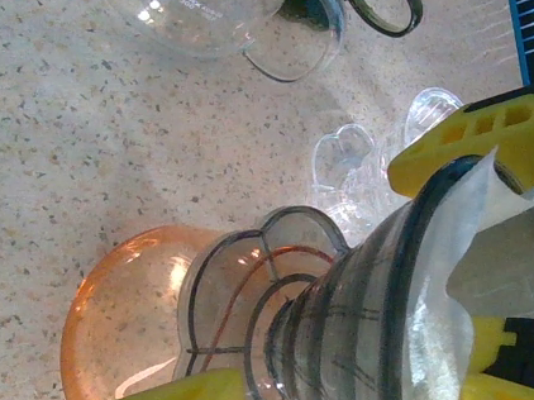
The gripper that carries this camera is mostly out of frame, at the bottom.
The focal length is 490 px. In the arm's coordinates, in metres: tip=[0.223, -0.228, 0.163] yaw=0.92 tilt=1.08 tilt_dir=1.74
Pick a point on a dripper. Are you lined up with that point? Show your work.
Dripper: at (352, 332)
Spot straight below the gripper: (333, 395)
Gap right in the picture ~ 0.002 m
Gap up in the picture ~ 0.012 m
Picture right, in the arm's axes = (cos(yaw), sin(yaw)) = (cos(0.92), sin(0.92)) = (0.606, 0.796)
Picture up, in the arm's axes = (-sin(yaw), cos(yaw)) = (-0.796, 0.606)
Move = gap right * picture right + gap up * picture up = 0.002 * (0.606, 0.796) + 0.012 * (-0.796, 0.606) = (-0.008, 0.009) m
New position = tip + move = (0.223, -0.228) + (-0.008, 0.009) = (0.215, -0.219) m
Distance to move = sqrt((-0.008)**2 + 0.009**2) = 0.012 m
Lined up (within 0.02 m)? 0.012 < 0.02, so yes
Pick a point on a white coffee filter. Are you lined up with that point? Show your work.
White coffee filter: at (491, 242)
Spot straight below the gripper: (333, 395)
Gap right in the picture ~ 0.045 m
Gap up in the picture ~ 0.034 m
Picture right, in the arm's axes = (cos(yaw), sin(yaw)) = (cos(0.92), sin(0.92)) = (0.606, 0.796)
Picture up, in the arm's axes = (-sin(yaw), cos(yaw)) = (-0.796, 0.606)
Move = gap right * picture right + gap up * picture up = 0.045 * (0.606, 0.796) + 0.034 * (-0.796, 0.606) = (0.000, 0.056) m
New position = tip + move = (0.223, -0.228) + (0.000, 0.056) = (0.223, -0.172) m
Distance to move = sqrt(0.000**2 + 0.056**2) = 0.056 m
Lined up (within 0.02 m)? 0.056 >= 0.02, so no
